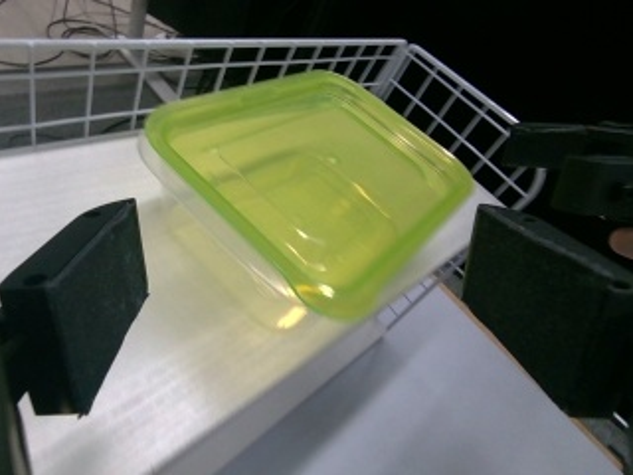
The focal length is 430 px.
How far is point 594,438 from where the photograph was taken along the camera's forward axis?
0.515 meters

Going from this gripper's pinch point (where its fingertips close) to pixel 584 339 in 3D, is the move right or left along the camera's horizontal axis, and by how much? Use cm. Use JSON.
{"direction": "right", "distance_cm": 5.2}

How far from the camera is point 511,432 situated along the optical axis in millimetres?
466

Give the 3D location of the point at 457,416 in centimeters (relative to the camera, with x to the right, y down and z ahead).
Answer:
(14.2, 18.2, 44.9)

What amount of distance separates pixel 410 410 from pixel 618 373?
0.380 metres

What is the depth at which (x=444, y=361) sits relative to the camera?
0.489m

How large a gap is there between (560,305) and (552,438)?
19.59 inches

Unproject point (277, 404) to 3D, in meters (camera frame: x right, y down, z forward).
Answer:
(-0.033, 0.141, 0.361)

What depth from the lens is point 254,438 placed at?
34.2cm

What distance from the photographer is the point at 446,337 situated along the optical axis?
51.4 centimetres

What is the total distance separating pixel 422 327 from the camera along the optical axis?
508mm

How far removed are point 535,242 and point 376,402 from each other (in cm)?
36.5

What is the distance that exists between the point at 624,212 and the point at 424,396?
1.014 feet

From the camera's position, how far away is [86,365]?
7.1 cm

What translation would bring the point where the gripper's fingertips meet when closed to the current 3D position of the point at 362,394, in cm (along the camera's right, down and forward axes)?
(4.9, 15.6, 30.9)

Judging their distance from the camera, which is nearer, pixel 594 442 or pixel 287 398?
pixel 287 398

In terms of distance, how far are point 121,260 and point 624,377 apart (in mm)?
96

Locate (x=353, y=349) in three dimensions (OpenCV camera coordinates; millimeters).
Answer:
(35, 112, 435)

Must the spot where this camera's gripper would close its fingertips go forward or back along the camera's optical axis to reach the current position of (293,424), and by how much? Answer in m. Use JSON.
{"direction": "forward", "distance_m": 0.259}

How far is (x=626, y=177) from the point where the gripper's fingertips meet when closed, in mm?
155

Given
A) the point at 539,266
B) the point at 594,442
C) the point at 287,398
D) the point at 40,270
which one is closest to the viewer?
the point at 40,270

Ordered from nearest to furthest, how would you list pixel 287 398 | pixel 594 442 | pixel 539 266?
pixel 539 266, pixel 287 398, pixel 594 442

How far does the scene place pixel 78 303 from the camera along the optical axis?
2.70 inches

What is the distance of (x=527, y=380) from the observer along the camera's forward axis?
52.6 cm

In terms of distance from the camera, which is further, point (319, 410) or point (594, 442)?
point (594, 442)

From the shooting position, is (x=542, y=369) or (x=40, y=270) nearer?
(x=40, y=270)
